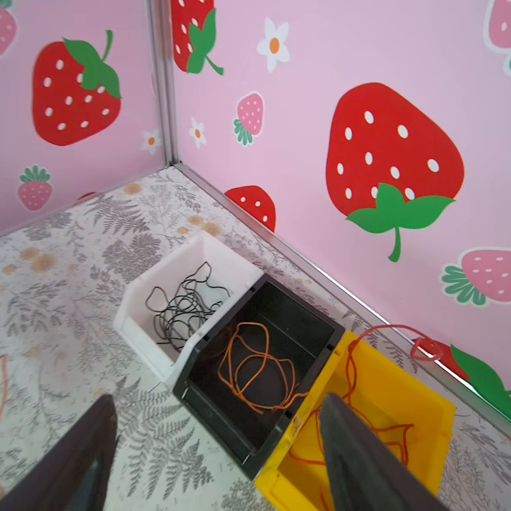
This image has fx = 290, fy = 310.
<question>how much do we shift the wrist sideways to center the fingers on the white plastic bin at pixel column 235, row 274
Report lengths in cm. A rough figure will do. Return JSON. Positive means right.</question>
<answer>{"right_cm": 3}</answer>
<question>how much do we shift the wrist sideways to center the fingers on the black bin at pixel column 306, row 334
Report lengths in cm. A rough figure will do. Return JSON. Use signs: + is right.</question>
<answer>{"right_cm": 12}</answer>
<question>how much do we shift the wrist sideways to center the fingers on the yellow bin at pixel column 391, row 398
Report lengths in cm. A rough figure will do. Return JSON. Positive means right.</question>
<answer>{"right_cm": 21}</answer>
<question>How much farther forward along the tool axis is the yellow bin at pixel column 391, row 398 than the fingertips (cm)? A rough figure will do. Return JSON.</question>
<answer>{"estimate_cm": 16}</answer>
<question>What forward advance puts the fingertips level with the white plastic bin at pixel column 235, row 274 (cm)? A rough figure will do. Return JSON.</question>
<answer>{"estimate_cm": 31}</answer>
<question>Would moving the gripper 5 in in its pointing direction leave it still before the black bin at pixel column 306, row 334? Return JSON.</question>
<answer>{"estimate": true}</answer>
